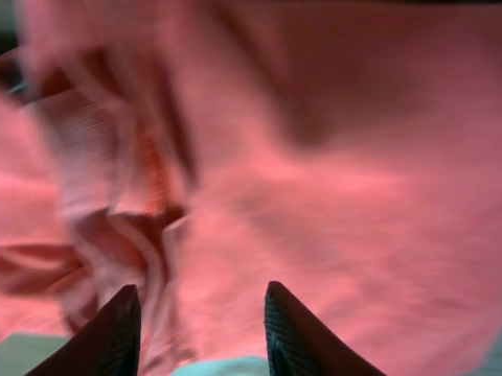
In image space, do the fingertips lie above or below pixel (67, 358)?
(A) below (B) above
(B) above
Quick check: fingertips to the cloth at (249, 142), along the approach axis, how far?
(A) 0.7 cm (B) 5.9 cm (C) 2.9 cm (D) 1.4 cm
(B) 5.9 cm
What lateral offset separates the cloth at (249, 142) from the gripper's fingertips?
right 1.9 cm
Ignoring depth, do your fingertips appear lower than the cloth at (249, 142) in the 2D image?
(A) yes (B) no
(A) yes
